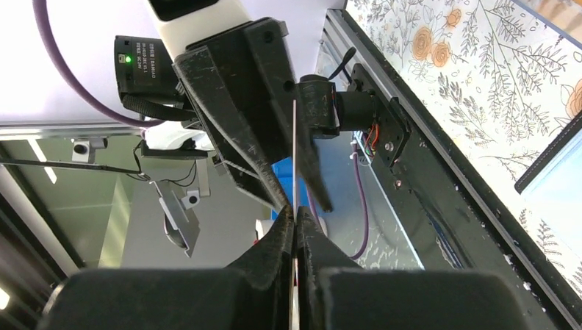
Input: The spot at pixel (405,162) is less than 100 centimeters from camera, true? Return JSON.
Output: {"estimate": true}
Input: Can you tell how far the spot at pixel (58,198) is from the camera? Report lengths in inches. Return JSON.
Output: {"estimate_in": 132.3}
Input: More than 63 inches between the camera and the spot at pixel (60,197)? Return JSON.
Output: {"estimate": true}
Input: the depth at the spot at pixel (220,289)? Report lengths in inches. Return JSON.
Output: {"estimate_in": 1.3}
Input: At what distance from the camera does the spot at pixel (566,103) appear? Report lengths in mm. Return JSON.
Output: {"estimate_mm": 233}
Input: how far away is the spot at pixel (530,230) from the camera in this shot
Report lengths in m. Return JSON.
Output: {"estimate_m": 0.266}
